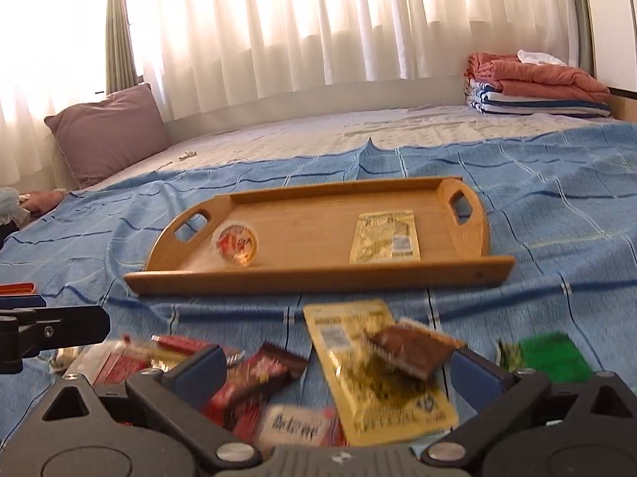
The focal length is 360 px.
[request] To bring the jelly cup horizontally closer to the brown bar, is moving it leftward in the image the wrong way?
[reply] Yes
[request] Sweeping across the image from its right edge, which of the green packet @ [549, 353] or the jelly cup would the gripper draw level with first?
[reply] The green packet
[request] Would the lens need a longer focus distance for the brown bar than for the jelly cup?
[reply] No
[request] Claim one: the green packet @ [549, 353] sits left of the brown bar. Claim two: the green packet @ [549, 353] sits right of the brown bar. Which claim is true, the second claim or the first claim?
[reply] The second claim
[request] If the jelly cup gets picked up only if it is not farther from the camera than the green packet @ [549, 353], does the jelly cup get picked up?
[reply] No
